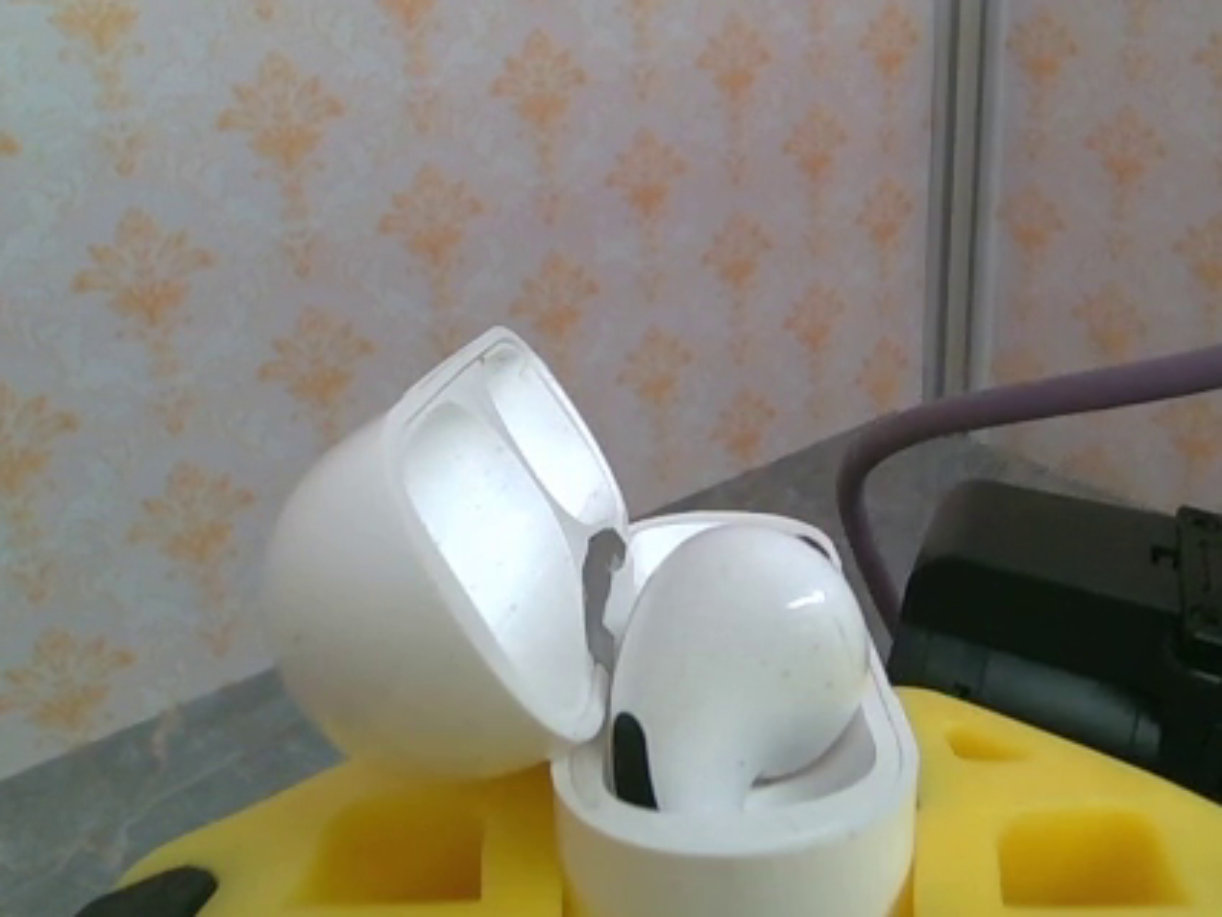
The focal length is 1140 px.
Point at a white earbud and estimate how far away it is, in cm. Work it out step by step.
Pixel: (742, 676)
Edges: (615, 669), (868, 669)
Size in pixels = 868 - 615 = 253 px
Actual size ≈ 1.6 cm
Distance = focal length × actual size / size in pixels = 1140 × 1.6 / 253 = 7.2 cm
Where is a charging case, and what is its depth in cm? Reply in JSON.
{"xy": [433, 537], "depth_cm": 6.2}
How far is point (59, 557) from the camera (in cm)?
51.6
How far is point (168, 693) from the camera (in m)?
0.564
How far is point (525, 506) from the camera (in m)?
0.077
